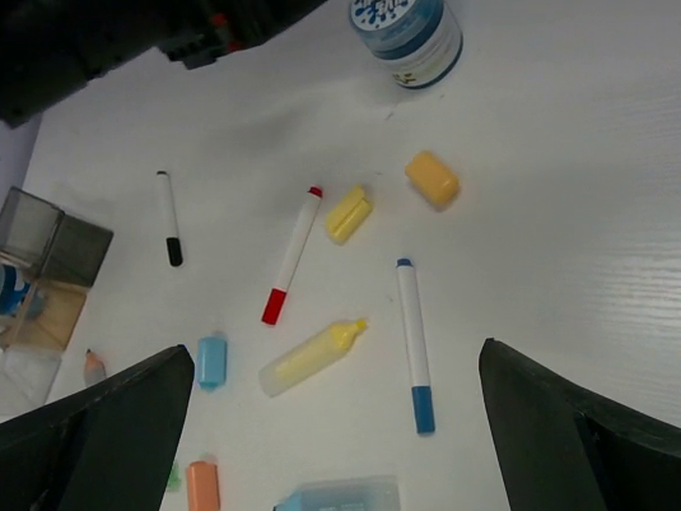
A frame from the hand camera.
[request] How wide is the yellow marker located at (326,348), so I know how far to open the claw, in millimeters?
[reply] My estimate is 24 mm.
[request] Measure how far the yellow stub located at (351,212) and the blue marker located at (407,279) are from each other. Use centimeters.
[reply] My estimate is 7.4 cm.
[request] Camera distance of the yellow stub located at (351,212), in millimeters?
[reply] Roughly 393 mm from the viewpoint.
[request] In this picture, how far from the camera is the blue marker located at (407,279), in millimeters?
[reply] About 361 mm from the camera.
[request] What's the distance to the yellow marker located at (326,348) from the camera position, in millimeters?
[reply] The yellow marker located at (326,348) sits about 378 mm away.
